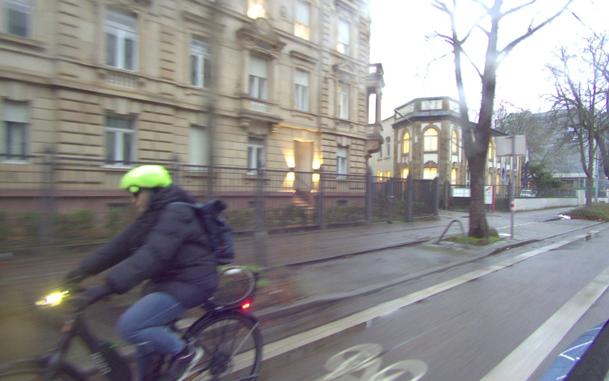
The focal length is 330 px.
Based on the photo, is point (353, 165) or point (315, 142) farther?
point (353, 165)

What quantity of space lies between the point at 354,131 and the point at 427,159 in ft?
40.3

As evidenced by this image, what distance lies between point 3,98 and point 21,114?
2.10 feet

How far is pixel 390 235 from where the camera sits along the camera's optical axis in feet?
35.3

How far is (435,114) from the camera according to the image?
30.3 m

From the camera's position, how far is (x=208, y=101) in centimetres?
450

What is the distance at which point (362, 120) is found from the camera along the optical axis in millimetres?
21878

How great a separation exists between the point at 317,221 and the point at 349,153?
34.5 ft

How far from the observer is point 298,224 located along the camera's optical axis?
1143 centimetres

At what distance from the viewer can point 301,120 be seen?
61.5 ft

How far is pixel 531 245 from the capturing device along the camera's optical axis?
33.0 ft

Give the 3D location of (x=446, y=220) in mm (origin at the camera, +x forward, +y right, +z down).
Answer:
(16400, 6940, 1405)

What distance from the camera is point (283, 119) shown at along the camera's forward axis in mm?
17270

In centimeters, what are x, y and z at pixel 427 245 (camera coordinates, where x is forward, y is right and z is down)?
(957, 349, 149)

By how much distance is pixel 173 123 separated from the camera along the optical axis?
45.8 ft

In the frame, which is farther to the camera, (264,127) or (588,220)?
(588,220)

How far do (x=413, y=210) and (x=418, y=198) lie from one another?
602mm

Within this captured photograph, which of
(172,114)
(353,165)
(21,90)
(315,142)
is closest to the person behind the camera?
(21,90)

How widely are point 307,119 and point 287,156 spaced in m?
2.53

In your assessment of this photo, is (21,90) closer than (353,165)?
Yes

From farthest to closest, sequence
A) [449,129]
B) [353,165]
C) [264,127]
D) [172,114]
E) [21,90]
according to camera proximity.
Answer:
[449,129] → [353,165] → [264,127] → [172,114] → [21,90]

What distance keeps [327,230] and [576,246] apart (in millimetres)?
7227

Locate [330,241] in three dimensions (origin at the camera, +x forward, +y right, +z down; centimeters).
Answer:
(934, 74, 136)
